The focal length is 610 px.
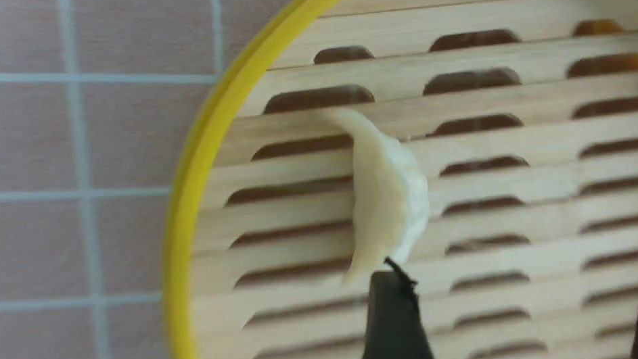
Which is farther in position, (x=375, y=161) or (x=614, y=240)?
(x=614, y=240)

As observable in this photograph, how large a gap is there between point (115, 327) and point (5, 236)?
0.05 meters

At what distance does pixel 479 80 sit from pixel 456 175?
30 mm

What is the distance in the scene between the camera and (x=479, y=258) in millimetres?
201

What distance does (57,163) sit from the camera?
19.1cm

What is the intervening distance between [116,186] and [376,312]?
0.409ft

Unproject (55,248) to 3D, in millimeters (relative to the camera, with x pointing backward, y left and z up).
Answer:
(-197, 86, -23)

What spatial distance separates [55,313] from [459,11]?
162 millimetres

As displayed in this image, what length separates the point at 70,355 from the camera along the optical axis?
20.6 centimetres

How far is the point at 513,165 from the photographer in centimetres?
19.8

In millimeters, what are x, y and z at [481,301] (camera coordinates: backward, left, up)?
(-203, -53, -40)

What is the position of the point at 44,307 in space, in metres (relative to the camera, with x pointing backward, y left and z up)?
(-0.201, 0.091, -0.042)

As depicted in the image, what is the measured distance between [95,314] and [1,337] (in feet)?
0.10

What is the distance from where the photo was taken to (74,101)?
0.19m

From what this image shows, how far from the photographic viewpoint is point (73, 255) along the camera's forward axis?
199mm

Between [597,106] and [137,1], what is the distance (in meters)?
0.15

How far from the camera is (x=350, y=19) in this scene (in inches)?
6.89

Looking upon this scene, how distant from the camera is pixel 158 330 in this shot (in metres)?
0.21

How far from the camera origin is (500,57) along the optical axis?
0.19 metres
